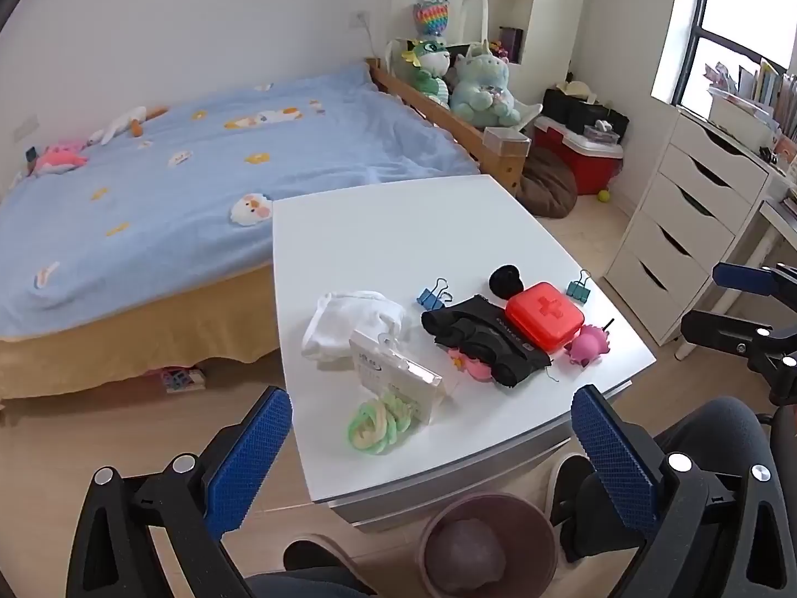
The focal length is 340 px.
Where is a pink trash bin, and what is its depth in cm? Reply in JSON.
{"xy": [524, 533], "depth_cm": 45.9}
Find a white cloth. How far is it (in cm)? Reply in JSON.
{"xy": [344, 312], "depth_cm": 25.8}
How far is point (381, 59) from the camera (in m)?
1.144
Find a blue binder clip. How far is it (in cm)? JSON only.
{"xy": [435, 297], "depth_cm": 31.5}
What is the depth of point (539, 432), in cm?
28.1
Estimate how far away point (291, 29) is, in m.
0.992
